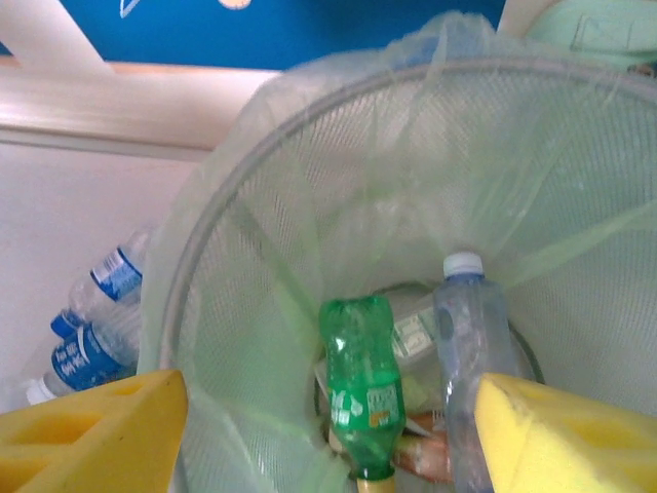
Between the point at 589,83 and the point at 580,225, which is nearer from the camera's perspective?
the point at 589,83

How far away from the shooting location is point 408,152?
0.238m

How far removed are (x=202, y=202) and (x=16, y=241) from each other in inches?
19.90

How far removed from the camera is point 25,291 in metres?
0.495

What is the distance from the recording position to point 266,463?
7.99 inches

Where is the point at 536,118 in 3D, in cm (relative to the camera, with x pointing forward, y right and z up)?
(20.9, 11.0, 6.7)

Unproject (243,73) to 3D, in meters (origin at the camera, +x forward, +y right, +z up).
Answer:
(0.434, -0.089, 0.187)

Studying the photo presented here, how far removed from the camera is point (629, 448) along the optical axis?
64 mm

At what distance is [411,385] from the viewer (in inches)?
14.79

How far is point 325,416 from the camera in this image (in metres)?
0.362

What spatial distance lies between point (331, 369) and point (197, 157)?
1.205 feet

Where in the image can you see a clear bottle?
[467,350]

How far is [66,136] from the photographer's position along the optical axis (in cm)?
60.2

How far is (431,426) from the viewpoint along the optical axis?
0.340 metres

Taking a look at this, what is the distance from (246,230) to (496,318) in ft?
0.762

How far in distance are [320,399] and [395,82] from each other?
11.03 inches

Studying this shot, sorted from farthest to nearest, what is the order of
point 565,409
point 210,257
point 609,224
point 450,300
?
point 450,300 → point 609,224 → point 210,257 → point 565,409

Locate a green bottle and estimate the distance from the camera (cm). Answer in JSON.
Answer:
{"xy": [359, 390], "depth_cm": 30.9}

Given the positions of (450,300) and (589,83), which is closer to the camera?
(589,83)
